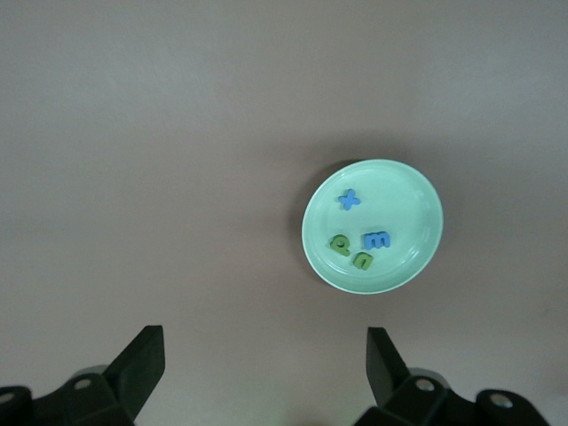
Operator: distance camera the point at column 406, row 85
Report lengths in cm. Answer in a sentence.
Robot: From the lens, the point at column 406, row 85 is about 45.5 cm away.
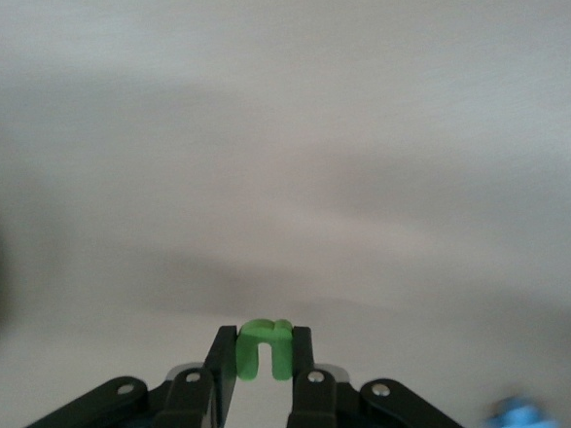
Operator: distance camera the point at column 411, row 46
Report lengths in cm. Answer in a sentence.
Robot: From the lens, the point at column 411, row 46 is about 16.2 cm away.
